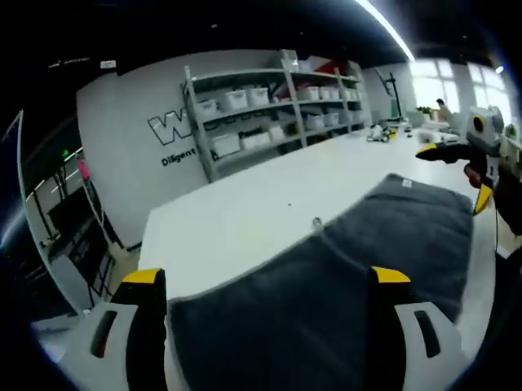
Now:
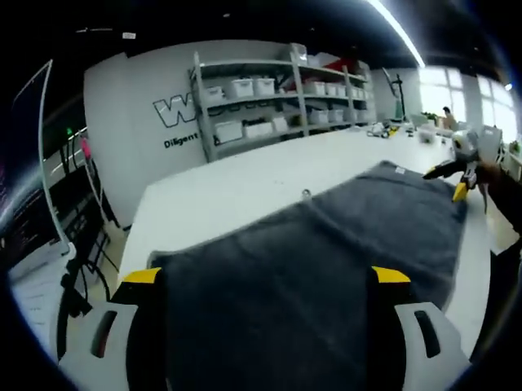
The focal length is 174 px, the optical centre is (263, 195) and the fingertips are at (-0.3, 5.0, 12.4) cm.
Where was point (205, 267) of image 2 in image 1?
[224, 314]
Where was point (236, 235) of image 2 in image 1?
[252, 276]
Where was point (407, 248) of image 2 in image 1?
[419, 275]
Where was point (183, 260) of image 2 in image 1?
[203, 308]
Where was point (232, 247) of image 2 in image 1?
[249, 291]
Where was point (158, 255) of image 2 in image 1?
[175, 302]
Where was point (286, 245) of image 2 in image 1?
[304, 287]
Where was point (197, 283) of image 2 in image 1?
[218, 330]
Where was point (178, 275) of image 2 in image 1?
[198, 323]
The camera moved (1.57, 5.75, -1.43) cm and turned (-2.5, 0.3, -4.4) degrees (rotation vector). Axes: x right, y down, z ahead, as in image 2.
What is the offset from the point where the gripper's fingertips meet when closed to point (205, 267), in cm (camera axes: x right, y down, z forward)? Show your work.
Match in image 1: (224, 314)
Lens distortion: too large to triangulate
Depth ~ 23.2 cm
Right of the camera ~ -8.7 cm
Down from the camera ~ 10.7 cm
Offset = (right, down, depth) - fingertips = (-8.7, 10.7, 23.2) - (-0.3, 5.0, 12.4) = (-8.4, 5.7, 10.8) cm
If I closed now, would that point be between the fingertips? no
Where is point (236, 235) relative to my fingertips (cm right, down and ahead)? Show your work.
Match in image 1: (252, 276)
Lens distortion: too large to triangulate
Depth ~ 29.6 cm
Right of the camera = (x - centre x) * depth / focal length = (236 - 263) * 29.6 / 174 = -4.6 cm
Down from the camera = (y - centre y) * depth / focal length = (235 - 195) * 29.6 / 174 = 6.8 cm
Offset = (right, down, depth) - fingertips = (-4.6, 6.8, 29.6) - (-0.3, 5.0, 12.4) = (-4.3, 1.8, 17.2) cm
If I closed now, would that point be between the fingertips? no
